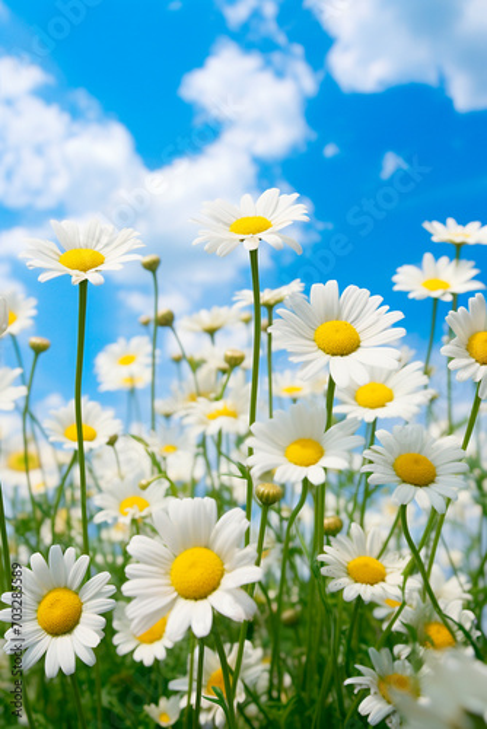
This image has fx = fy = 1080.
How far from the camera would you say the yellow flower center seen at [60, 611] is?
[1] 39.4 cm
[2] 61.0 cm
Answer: [1] 39.4 cm
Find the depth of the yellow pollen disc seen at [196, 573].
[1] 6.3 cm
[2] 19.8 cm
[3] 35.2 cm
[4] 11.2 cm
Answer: [3] 35.2 cm
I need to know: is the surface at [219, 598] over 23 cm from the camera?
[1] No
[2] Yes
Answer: [2] Yes
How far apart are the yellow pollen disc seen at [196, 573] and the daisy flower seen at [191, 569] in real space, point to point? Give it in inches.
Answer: 0.1 in
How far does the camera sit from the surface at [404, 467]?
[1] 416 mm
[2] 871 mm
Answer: [1] 416 mm
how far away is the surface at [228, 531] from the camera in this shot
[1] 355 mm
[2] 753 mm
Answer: [1] 355 mm
